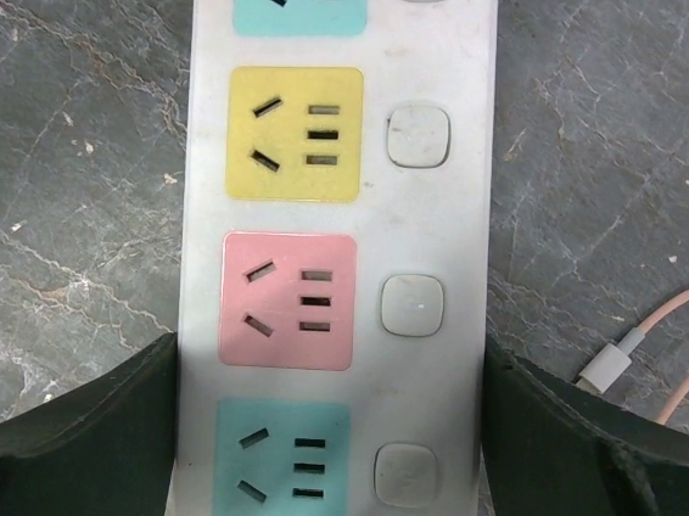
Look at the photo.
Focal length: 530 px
If the glossy white power strip @ <413, 222> and the pink outlet @ <287, 278> were packed in a box in reverse order from how the photo shows them, which side would the glossy white power strip @ <413, 222> be on, left or right?
Answer:
left
From the camera's viewpoint, on which side of the glossy white power strip @ <413, 222> is the pink outlet @ <287, 278> located: left or right?
Answer:
left
Cropping in from just one edge, from which edge, top or bottom, would the yellow outlet @ <295, 106> survive longer than the pink outlet @ <287, 278>?
Answer:
bottom
If your eyes travel up the frame, which of the yellow outlet @ <295, 106> or the pink outlet @ <287, 278> is the final one they meet?
Answer:
the yellow outlet
